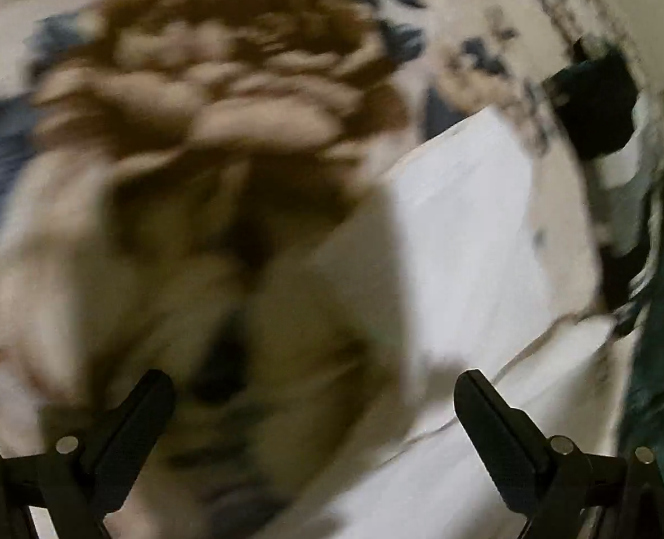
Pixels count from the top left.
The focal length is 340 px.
distance from camera to the point at [547, 353]:
10in.
the point at [37, 117] camera depth:
3in.
distance from camera to the point at [241, 161]:
5in.
